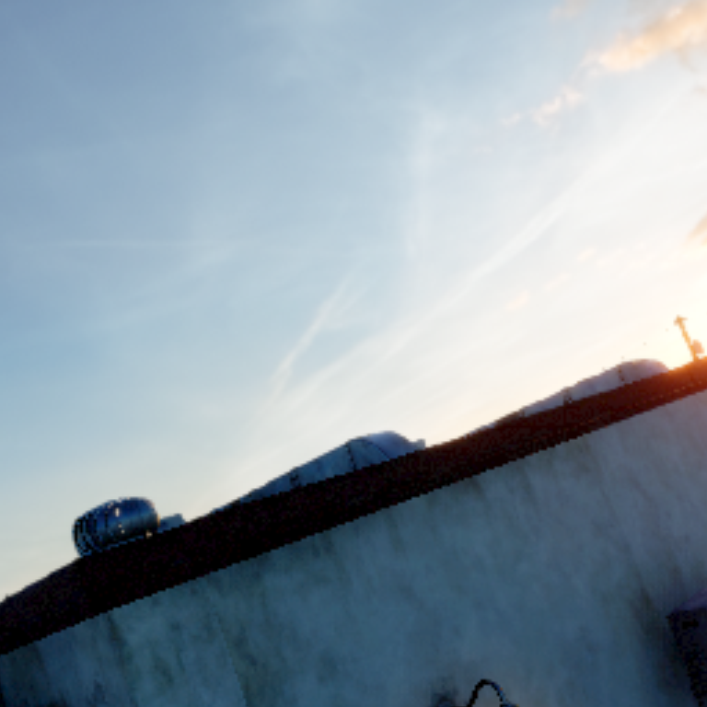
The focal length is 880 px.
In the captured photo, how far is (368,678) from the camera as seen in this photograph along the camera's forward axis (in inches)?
190

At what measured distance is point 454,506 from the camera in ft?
18.3

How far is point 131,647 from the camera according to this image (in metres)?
4.21

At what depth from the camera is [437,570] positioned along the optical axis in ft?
17.5

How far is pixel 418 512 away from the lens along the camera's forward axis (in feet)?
17.8

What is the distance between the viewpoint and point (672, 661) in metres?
6.23

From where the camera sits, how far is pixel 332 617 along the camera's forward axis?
15.8ft

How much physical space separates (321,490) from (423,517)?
0.79 meters

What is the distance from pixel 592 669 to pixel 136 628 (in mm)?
3110

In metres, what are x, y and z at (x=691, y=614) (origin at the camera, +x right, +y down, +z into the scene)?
(2.47, 1.91, 6.13)

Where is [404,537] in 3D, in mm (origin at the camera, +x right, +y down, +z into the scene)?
(332, 1113, 5288)

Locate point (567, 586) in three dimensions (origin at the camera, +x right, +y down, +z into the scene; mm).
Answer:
(1485, 1616, 5899)

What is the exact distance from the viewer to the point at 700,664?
609 cm

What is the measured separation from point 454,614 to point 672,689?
2075 mm

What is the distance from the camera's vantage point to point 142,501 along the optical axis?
6.88 metres

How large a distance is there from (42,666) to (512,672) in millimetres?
2654

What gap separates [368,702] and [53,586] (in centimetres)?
171

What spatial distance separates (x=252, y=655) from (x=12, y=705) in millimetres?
1768
